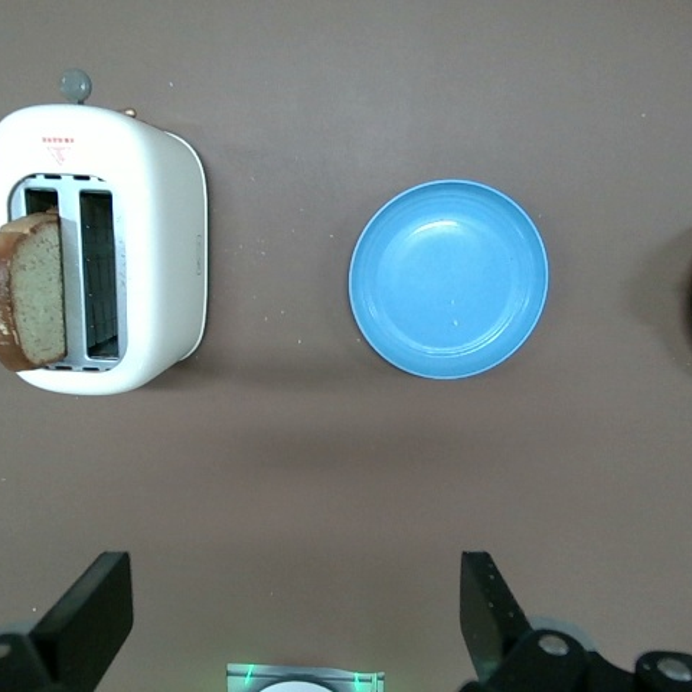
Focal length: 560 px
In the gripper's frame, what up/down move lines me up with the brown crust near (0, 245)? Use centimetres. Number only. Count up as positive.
11.3
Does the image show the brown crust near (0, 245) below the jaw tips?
no
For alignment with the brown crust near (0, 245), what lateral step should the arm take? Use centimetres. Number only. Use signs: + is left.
20.6
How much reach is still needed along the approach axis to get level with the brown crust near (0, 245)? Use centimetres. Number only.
20.6
